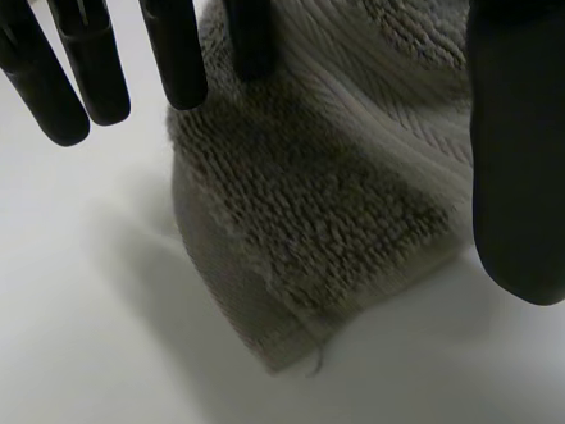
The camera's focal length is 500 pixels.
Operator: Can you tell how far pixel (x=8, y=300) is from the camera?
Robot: 226 mm or so.
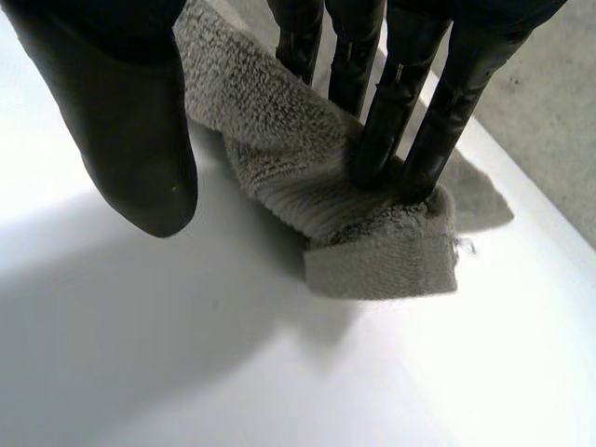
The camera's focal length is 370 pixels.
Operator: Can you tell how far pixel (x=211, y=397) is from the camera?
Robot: 127 mm or so.
